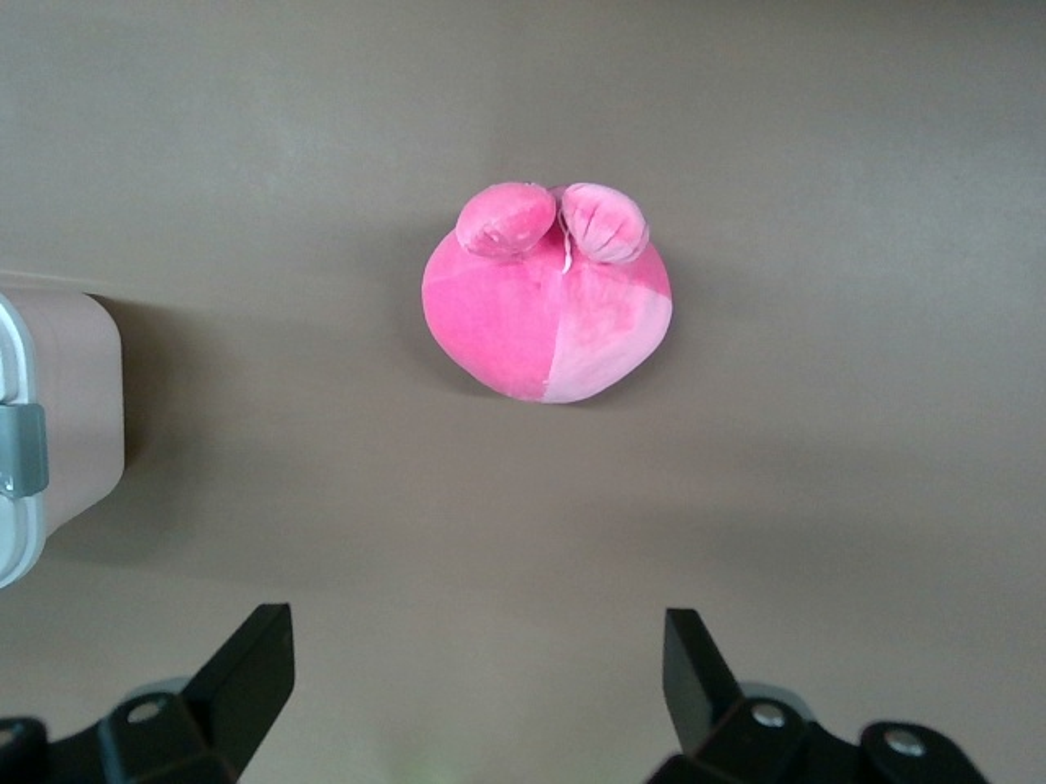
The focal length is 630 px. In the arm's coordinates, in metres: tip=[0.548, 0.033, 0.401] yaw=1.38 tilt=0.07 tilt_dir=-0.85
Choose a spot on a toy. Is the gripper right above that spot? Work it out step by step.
Toy: at (546, 294)
Spot straight below the gripper: (527, 403)
Error right in the image ≈ 0.015 m
Error up in the image ≈ 0.079 m
Image right, in the arm's axes = (cos(yaw), sin(yaw)) = (cos(1.38), sin(1.38)) = (0.190, 0.982)
Image up, in the arm's axes = (-sin(yaw), cos(yaw)) = (-0.982, 0.190)
Move = error right × image right + error up × image up = 0.015 × (0.190, 0.982) + 0.079 × (-0.982, 0.190) = (-0.075, 0.030) m
New position = tip + move = (0.548, 0.033) + (-0.075, 0.030) = (0.473, 0.063) m
Distance to move = √((-0.075)² + 0.030²) = 0.081 m
Lined up (within 0.02 m)? 0.081 ≥ 0.02, so no
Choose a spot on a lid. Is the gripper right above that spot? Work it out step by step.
Lid: at (23, 428)
Spot straight below the gripper: (527, 403)
Error right in the image ≈ -0.332 m
Error up in the image ≈ -0.002 m
Image right, in the arm's axes = (cos(yaw), sin(yaw)) = (cos(1.38), sin(1.38)) = (0.190, 0.982)
Image up, in the arm's axes = (-sin(yaw), cos(yaw)) = (-0.982, 0.190)
Move = error right × image right + error up × image up = -0.332 × (0.190, 0.982) + (-0.002) × (-0.982, 0.190) = (-0.061, -0.326) m
New position = tip + move = (0.548, 0.033) + (-0.061, -0.326) = (0.487, -0.293) m
Distance to move = √((-0.061)² + (-0.326)²) = 0.332 m
Lined up (within 0.02 m)? 0.332 ≥ 0.02, so no
